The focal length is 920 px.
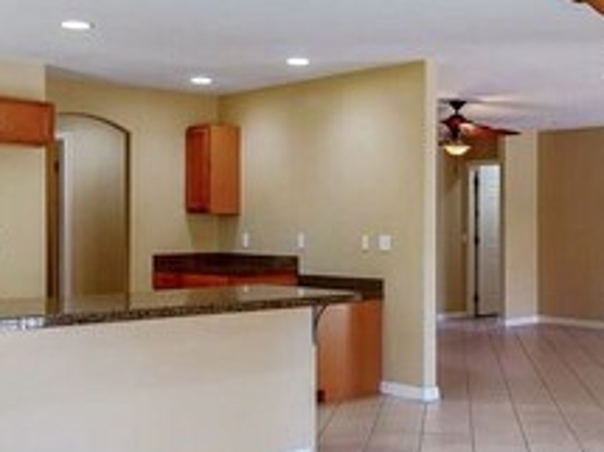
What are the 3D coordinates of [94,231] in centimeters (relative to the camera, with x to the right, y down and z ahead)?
(-190, 4, 912)

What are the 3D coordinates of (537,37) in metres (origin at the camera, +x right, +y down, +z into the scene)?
(1.48, -1.17, 5.56)

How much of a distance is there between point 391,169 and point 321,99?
1022mm

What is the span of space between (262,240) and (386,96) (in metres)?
1.94

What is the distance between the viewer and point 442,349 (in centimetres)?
919

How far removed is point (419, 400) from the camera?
6.51 meters

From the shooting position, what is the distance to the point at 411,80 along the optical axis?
6540mm

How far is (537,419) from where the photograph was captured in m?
5.85

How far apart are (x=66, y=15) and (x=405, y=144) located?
2.44 m

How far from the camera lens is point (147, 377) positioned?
441 centimetres

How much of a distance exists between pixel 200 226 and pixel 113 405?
14.3 ft

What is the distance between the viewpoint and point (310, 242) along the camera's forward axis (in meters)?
7.54

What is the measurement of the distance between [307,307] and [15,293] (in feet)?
10.5

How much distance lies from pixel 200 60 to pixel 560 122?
5.06m

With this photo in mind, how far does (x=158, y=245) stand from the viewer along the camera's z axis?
8.39 m

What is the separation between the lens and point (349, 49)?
612cm

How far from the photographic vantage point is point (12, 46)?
253 inches

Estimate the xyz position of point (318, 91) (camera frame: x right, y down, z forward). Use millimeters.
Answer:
(159, -1082, 7411)
